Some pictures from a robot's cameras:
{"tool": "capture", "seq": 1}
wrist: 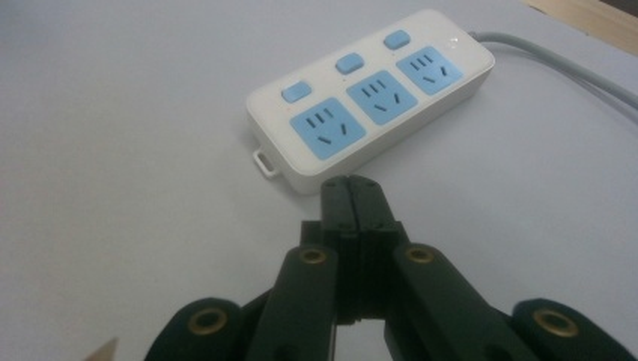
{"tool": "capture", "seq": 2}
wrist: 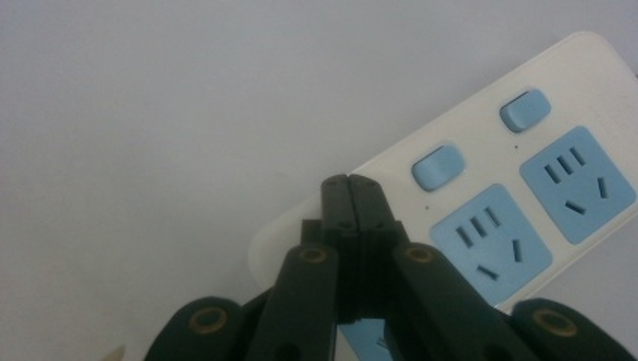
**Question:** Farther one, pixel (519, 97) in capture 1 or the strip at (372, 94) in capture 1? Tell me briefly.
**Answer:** Pixel (519, 97) in capture 1 sits farther back.

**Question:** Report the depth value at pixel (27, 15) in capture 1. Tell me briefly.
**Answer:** Looks like 26.5 cm.

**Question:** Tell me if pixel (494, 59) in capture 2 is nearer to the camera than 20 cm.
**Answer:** Yes.

